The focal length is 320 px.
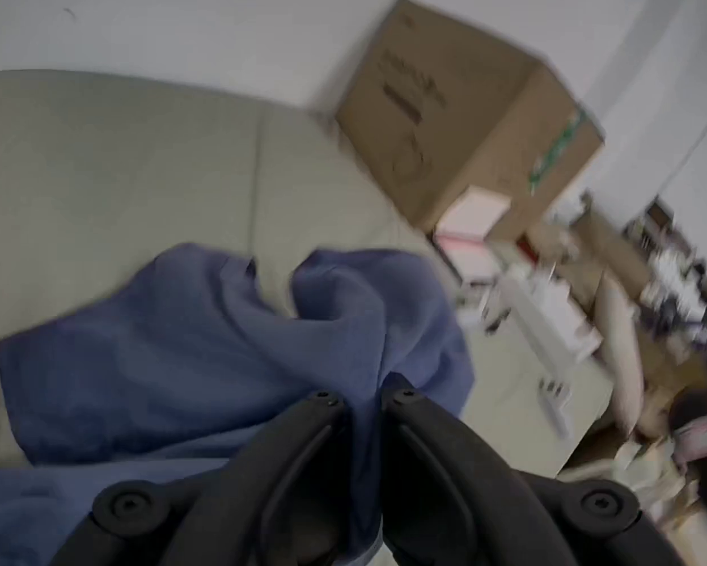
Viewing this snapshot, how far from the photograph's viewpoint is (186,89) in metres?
0.691

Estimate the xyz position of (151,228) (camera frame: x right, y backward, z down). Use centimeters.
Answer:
(-28.6, -39.6, -7.0)

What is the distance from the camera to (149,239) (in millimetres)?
383

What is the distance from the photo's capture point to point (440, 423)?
80 millimetres

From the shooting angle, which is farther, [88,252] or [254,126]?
[254,126]

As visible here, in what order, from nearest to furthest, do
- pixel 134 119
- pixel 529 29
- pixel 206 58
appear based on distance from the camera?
pixel 134 119 → pixel 206 58 → pixel 529 29

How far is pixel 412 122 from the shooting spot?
2.172ft

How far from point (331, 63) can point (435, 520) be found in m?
1.053

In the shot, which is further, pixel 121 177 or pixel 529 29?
pixel 529 29

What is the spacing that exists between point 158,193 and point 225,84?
58.6 centimetres

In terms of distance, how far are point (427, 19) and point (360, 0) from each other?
237 mm

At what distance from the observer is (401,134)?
69.0cm

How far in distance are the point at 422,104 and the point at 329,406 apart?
0.718 metres

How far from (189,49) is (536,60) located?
880 millimetres

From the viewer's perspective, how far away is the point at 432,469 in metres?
0.066

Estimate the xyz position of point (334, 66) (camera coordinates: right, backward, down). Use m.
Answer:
(-0.065, -0.832, -0.657)

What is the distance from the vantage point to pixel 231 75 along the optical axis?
2.580 feet

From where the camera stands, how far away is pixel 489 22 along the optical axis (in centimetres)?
79.7

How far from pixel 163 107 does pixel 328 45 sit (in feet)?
1.704

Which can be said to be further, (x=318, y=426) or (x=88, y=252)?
(x=88, y=252)

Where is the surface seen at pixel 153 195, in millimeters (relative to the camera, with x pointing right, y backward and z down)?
(-313, -429, -127)

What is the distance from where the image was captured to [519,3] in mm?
739

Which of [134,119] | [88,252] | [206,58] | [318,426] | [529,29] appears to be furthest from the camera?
[529,29]
